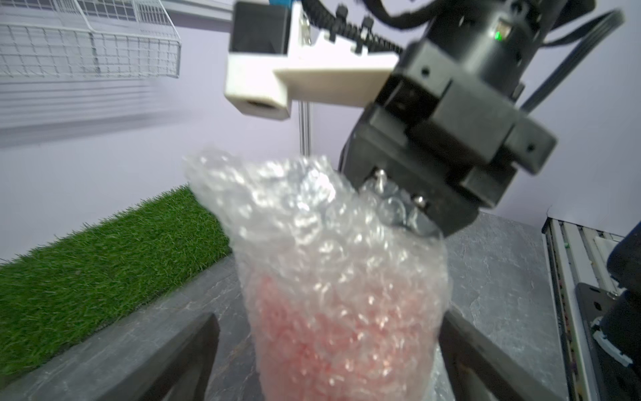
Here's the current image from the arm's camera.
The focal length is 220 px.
[request] From this vantage point, how far off is the surface at column 537, row 238? In meters, please.
[reply] 0.445 m
[request] Which of the surface at column 551, row 230 and the surface at column 506, row 341 is at the front, depth-wise?
[reply] the surface at column 506, row 341
[request] What distance is the surface at column 322, row 44 from the camera at? In meters, please.
[reply] 0.126 m
